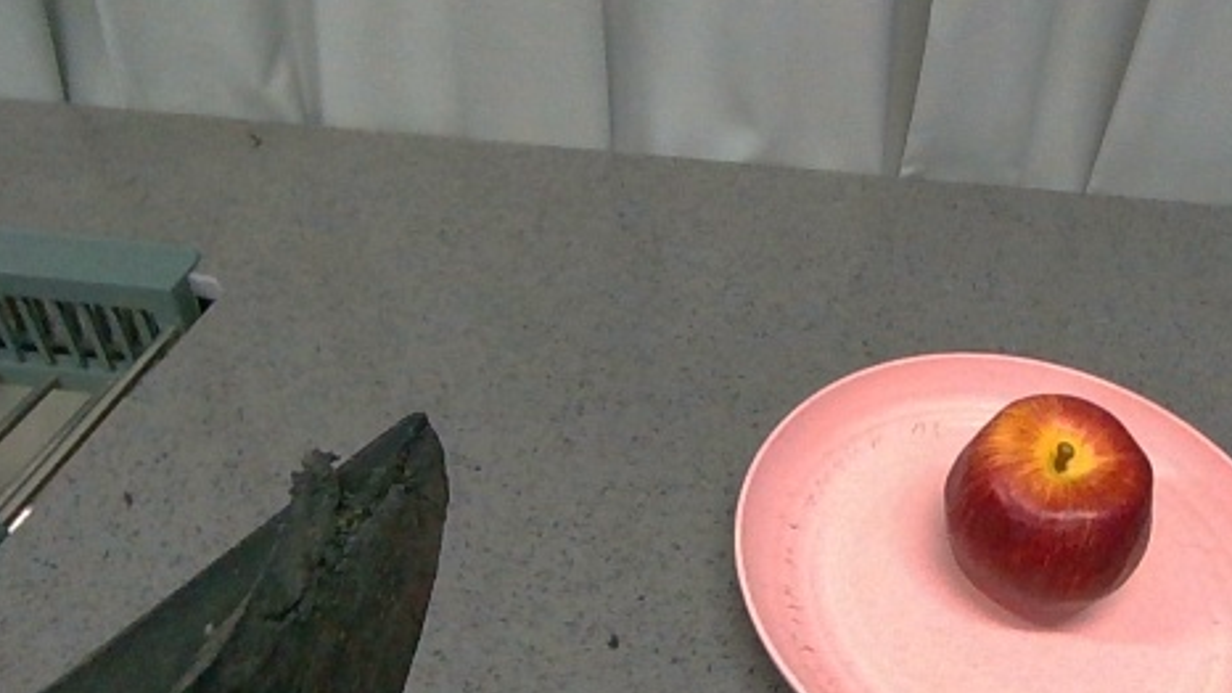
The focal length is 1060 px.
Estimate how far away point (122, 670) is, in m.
0.066
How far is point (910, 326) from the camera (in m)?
0.588
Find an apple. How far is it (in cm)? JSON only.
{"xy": [1050, 485], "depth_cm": 38.8}
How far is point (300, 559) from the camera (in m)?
0.076
